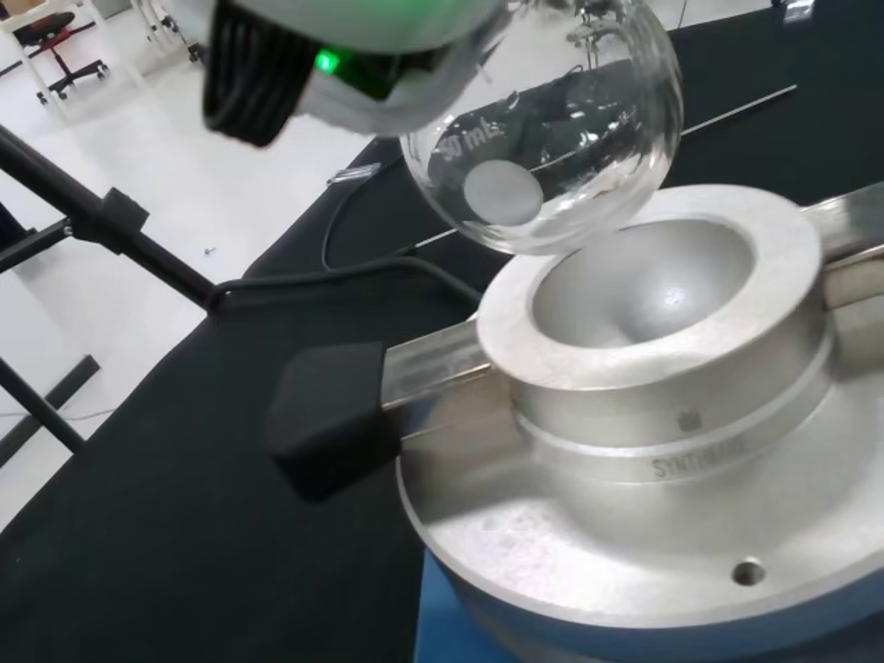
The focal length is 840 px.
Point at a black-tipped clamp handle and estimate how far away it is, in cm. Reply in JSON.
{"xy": [333, 416], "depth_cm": 19.9}
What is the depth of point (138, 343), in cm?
237.0
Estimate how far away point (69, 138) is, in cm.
488.4
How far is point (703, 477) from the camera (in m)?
0.17
